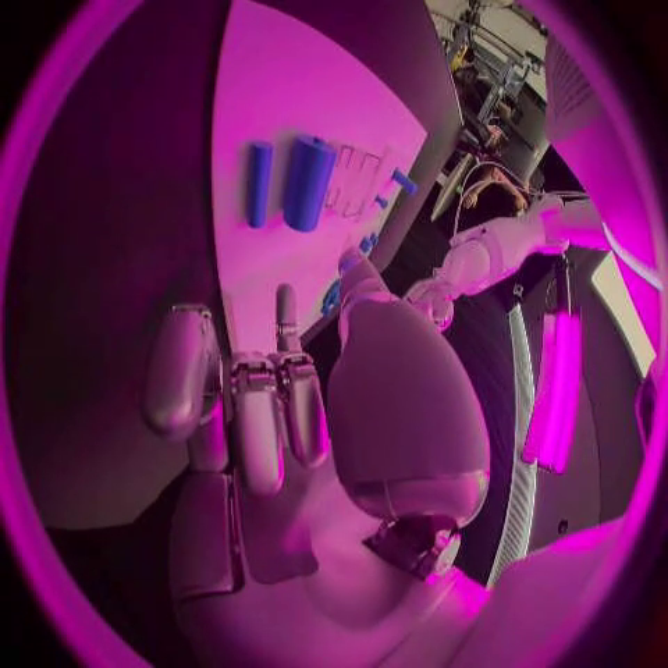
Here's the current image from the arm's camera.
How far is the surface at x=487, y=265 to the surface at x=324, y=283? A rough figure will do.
34 cm
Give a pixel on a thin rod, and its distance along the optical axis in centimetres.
x=259, y=183, 10 cm
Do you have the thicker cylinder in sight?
yes
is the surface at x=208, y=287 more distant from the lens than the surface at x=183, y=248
yes
